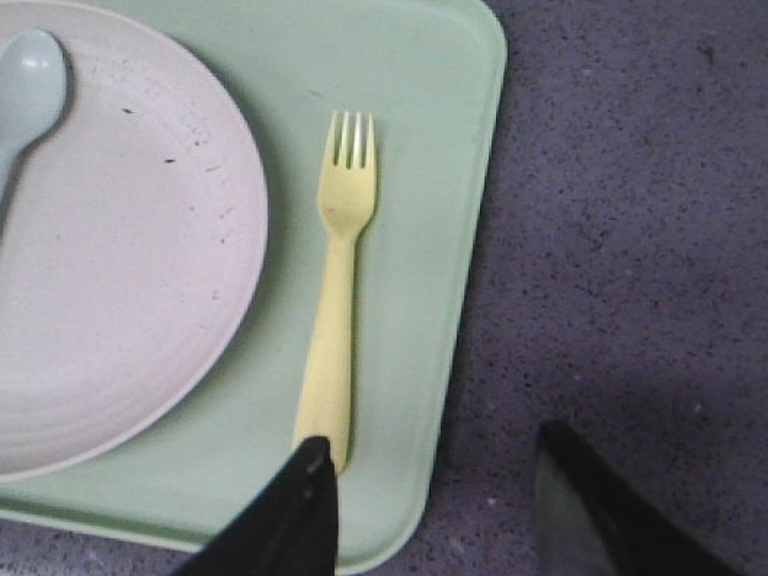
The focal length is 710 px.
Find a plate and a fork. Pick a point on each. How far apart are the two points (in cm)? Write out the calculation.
Plate: pixel (131, 249), depth ≈ 30.4 cm
Fork: pixel (348, 172), depth ≈ 31.8 cm
Gap in the image plane ≈ 9.6 cm
Depth gap = 31.8 − 30.4 = 1.4 cm
Straight-line distance = √(gap in the image plane² + depth gap²) = √(9.6² + 1.4²) = 9.7 cm
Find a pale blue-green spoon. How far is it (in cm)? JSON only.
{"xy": [28, 86], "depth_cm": 30.8}
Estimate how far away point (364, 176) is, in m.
0.317
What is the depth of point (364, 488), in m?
0.287
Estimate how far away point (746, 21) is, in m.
0.359
